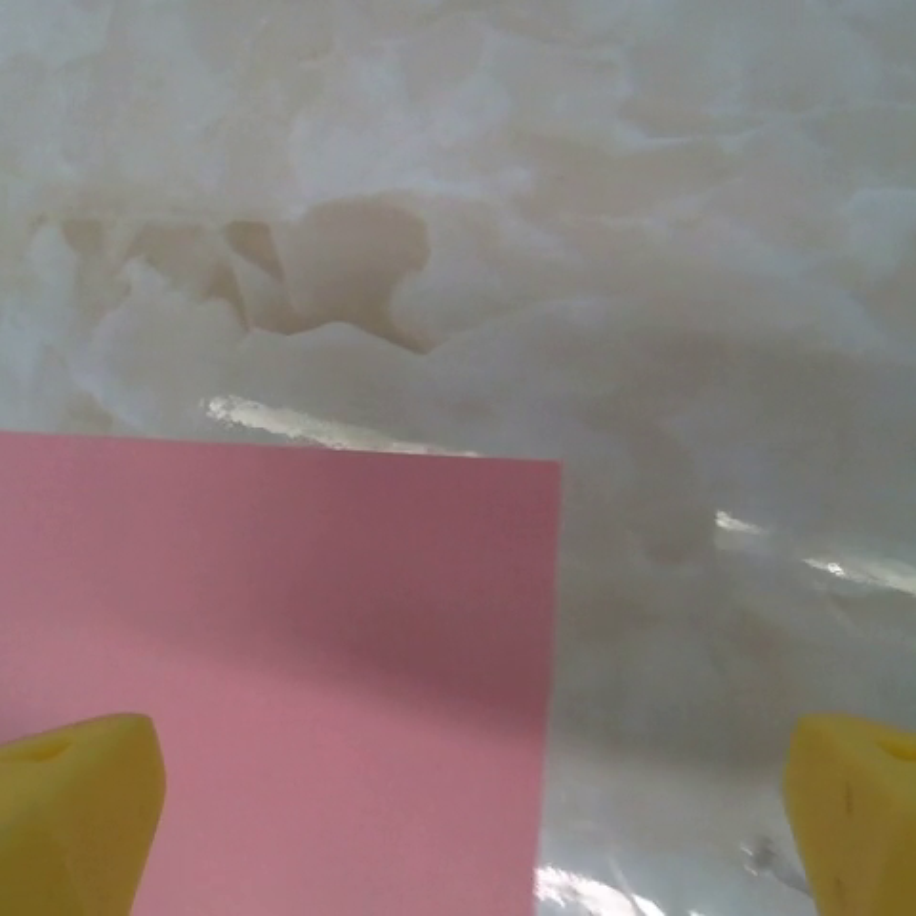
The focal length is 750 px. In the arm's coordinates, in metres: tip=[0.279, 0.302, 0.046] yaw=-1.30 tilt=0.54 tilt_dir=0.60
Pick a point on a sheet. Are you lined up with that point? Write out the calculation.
Sheet: pixel (205, 651)
Where the gripper would land: (513, 681)
Offset right in the image ≈ -0.058 m
Offset up in the image ≈ 0.004 m
Image right, in the arm's axes = (cos(yaw), sin(yaw)) = (cos(-1.30), sin(-1.30)) = (0.267, -0.964)
Image up, in the arm's axes = (-sin(yaw), cos(yaw)) = (0.964, 0.267)
Move = offset right × image right + offset up × image up = -0.058 × (0.267, -0.964) + 0.004 × (0.964, 0.267) = (-0.012, 0.057) m
Target = tip + move = (0.279, 0.302) + (-0.012, 0.057) = (0.267, 0.359) m
Length of the move = √((-0.012)² + 0.057²) = 0.058 m
Lined up (within 0.02 m)? 0.058 ≥ 0.02, so no
